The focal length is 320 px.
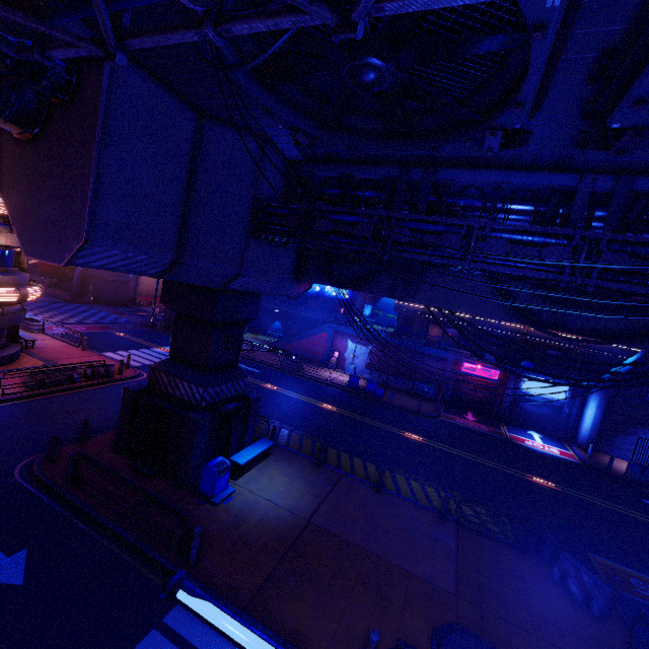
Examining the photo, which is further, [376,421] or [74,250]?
[376,421]

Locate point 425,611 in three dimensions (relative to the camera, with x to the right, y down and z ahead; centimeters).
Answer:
(279, 795, 897)

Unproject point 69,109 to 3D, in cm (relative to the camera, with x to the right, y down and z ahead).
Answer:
(-631, -533, 803)

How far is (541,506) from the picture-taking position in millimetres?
16094

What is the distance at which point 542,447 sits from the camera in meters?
24.6

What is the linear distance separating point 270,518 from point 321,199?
12067 millimetres

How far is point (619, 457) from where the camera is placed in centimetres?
2505

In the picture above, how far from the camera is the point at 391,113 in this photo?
652cm

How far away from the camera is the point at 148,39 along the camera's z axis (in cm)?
300

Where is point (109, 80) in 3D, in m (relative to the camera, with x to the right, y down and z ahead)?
(-5.09, -5.76, 7.66)

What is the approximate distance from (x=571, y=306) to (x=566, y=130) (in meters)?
6.04

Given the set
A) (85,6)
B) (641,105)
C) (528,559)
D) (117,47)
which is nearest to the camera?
(85,6)

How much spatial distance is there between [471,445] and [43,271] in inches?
2910

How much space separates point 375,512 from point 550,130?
13356 mm

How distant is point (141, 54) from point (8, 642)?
43.0 ft

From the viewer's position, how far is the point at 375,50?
478cm

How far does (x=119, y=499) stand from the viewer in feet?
35.3

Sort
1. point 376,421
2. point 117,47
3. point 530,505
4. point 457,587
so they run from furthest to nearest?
point 376,421 → point 530,505 → point 457,587 → point 117,47

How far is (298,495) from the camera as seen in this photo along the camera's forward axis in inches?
506

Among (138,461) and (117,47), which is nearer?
(117,47)

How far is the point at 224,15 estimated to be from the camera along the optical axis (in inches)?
104

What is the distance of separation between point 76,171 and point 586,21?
1046 centimetres

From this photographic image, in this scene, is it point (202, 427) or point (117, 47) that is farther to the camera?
point (202, 427)
